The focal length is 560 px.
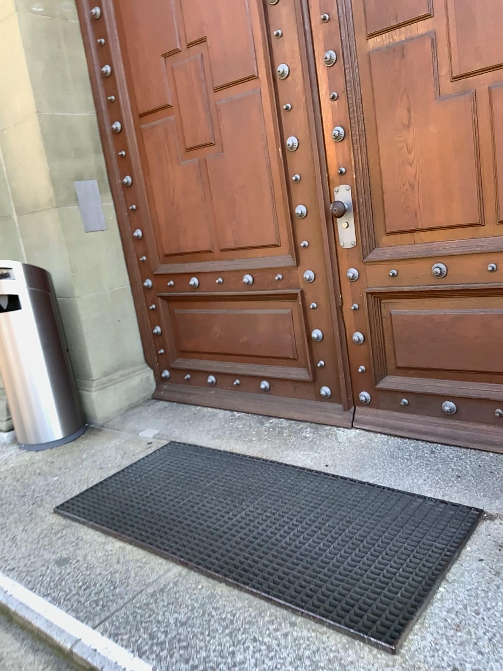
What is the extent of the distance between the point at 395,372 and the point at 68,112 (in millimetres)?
2298

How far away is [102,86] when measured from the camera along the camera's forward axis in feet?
10.5

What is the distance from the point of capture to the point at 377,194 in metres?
2.37

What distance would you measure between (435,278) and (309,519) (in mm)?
1083

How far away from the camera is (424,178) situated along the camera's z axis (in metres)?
2.21

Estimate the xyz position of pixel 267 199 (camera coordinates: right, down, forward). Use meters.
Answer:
(0.08, -0.62, 2.72)

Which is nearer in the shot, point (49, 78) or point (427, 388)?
point (427, 388)

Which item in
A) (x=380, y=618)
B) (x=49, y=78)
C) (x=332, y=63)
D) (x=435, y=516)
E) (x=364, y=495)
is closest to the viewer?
(x=380, y=618)

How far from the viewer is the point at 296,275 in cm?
273

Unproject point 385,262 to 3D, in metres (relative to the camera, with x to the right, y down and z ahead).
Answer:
(0.58, -0.28, 2.41)

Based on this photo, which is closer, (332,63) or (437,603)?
(437,603)

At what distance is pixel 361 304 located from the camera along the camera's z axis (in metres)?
2.53

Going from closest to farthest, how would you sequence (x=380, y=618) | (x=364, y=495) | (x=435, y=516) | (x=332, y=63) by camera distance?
(x=380, y=618) < (x=435, y=516) < (x=364, y=495) < (x=332, y=63)

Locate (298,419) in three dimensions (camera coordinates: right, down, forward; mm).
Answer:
(244, 459, 2824)

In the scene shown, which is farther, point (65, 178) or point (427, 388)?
point (65, 178)

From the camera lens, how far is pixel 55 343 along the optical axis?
3.13 m

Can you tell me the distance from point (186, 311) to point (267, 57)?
1435mm

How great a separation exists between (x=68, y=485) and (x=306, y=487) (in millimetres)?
1146

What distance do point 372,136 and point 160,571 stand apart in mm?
1842

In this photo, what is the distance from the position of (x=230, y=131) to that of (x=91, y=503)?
1835mm

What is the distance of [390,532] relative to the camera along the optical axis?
1.84 meters

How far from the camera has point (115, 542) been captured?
2059mm

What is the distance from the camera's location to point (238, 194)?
282cm
